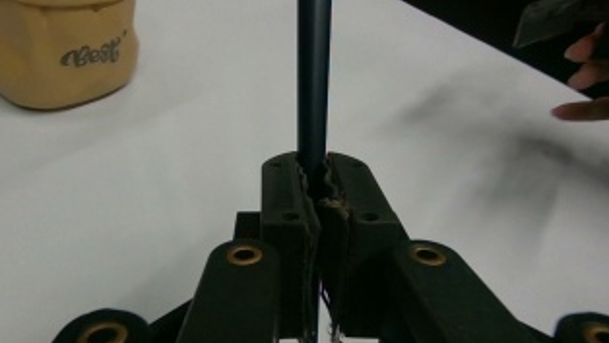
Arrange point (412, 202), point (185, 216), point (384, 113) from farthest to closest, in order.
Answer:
point (384, 113), point (412, 202), point (185, 216)

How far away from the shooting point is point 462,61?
43.4cm

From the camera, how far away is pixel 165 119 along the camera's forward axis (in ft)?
0.801

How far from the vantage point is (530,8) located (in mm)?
268

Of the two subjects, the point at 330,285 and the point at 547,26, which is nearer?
the point at 330,285

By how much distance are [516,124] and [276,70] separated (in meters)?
0.212

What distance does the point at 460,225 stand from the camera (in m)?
0.258

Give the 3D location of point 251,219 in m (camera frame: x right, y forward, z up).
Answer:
(-0.012, 0.093, -0.011)

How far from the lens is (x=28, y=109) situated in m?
0.215

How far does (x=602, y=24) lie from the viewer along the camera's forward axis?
292 millimetres

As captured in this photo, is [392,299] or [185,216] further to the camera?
[185,216]

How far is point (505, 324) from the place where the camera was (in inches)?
2.33

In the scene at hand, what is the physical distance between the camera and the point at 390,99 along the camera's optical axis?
1.112 feet

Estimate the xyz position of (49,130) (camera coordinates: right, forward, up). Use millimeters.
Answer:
(-134, 210, 21)

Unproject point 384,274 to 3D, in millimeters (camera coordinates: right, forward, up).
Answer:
(14, 77, -19)

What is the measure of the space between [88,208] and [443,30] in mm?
427

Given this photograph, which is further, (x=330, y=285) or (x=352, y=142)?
(x=352, y=142)

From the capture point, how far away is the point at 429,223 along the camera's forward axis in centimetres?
25.1

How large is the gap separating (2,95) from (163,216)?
113 mm

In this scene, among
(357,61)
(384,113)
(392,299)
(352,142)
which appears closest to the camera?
(392,299)

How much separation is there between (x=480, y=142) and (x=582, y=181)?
0.281ft

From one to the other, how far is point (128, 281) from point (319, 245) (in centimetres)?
11.0

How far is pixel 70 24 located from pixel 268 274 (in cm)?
18.6
